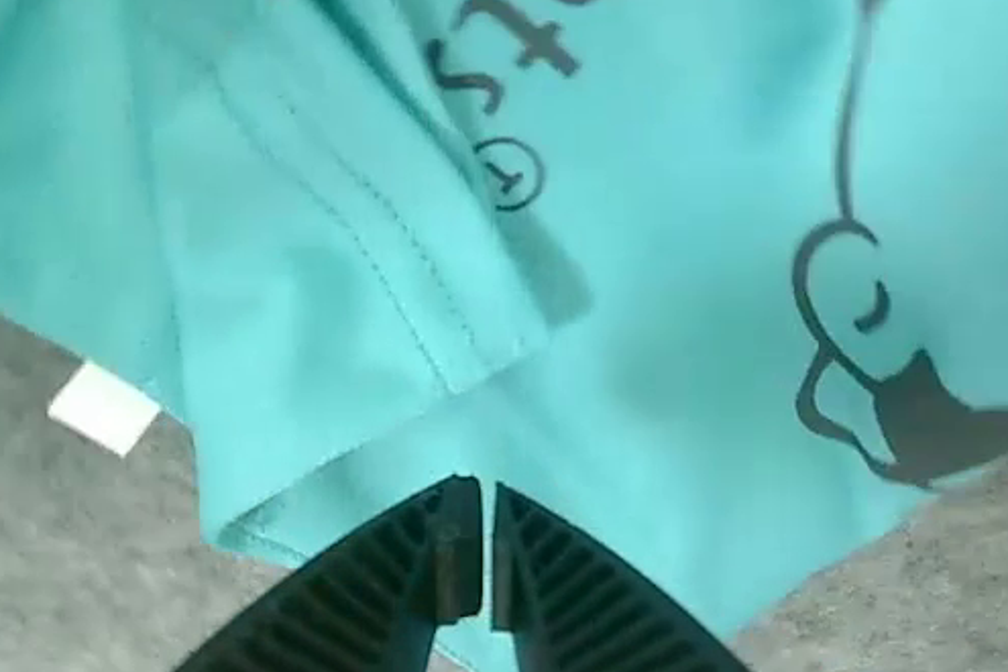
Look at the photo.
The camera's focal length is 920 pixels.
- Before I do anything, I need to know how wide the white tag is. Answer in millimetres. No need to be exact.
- 18 millimetres
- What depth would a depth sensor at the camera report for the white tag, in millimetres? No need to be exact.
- 190 millimetres
